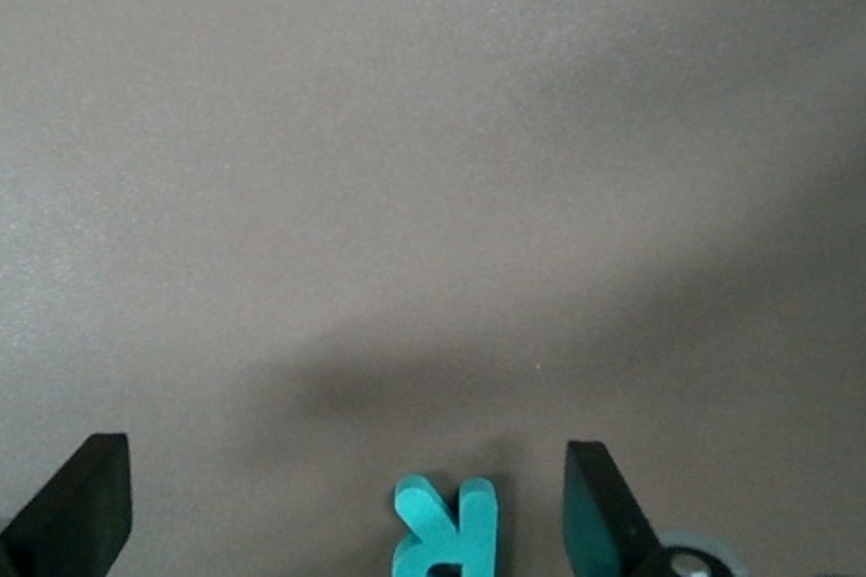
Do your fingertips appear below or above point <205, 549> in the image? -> above
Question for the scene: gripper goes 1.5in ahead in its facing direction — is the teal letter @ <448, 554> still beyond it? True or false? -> false
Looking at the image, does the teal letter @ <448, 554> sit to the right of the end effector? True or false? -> true
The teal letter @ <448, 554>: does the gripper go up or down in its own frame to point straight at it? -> down
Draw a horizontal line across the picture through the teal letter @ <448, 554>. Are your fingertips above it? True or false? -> true
